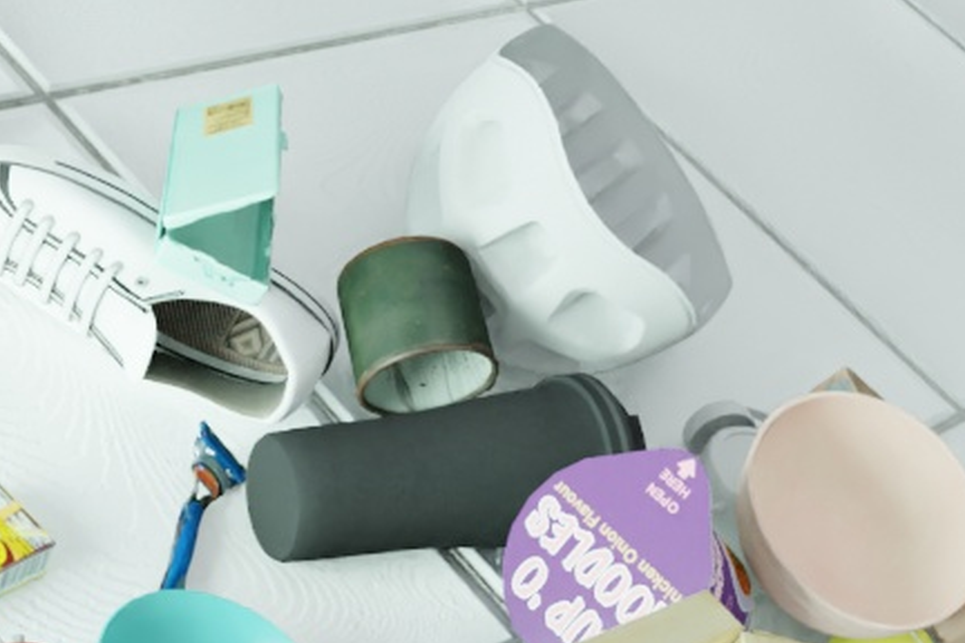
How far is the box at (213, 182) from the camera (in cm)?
117.7
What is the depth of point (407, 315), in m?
1.179
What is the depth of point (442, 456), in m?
1.119
